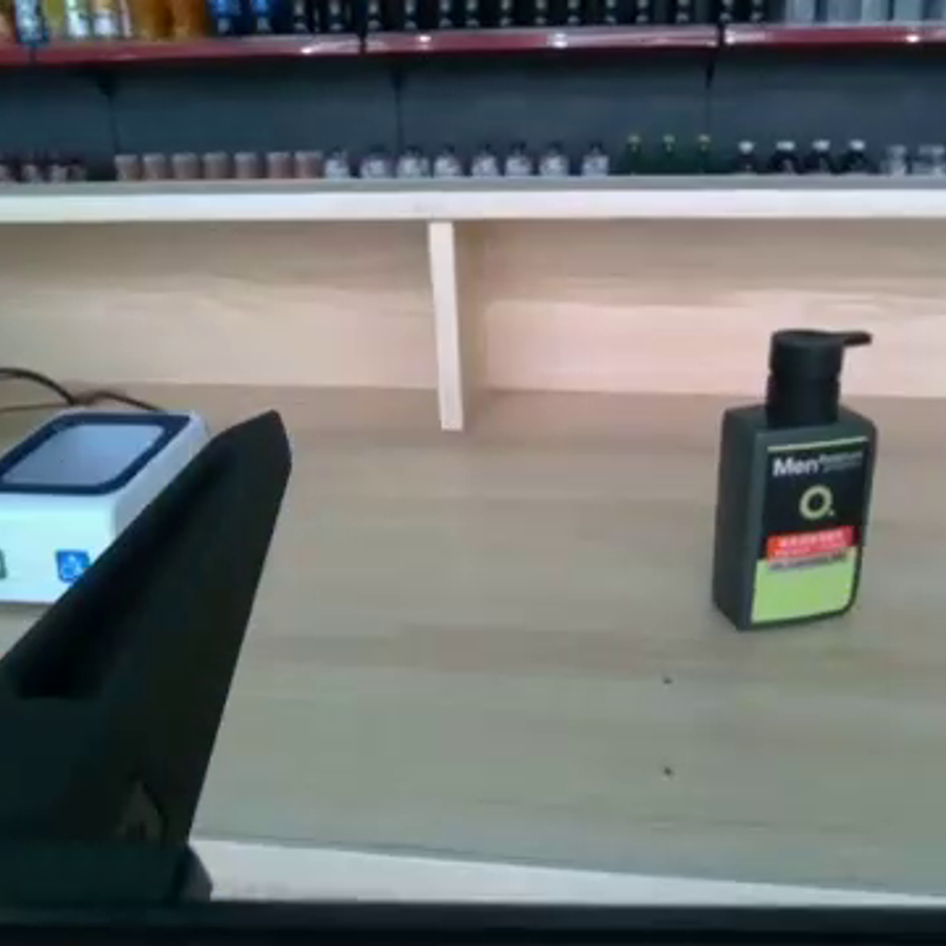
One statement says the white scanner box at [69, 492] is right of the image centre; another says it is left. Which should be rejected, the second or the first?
the first
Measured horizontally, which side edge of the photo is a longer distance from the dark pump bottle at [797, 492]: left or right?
left
